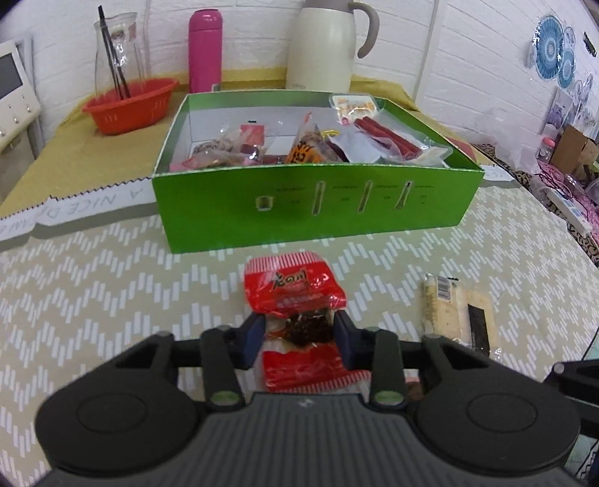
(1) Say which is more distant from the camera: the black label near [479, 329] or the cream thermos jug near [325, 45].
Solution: the cream thermos jug
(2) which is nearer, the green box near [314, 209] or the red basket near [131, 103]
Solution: the green box
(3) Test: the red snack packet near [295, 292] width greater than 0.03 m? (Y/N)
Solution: Y
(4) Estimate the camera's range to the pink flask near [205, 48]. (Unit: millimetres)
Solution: 367 mm
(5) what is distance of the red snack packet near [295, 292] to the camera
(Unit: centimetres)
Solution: 15.2 cm
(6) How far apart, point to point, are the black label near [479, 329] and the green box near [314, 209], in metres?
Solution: 0.146 m
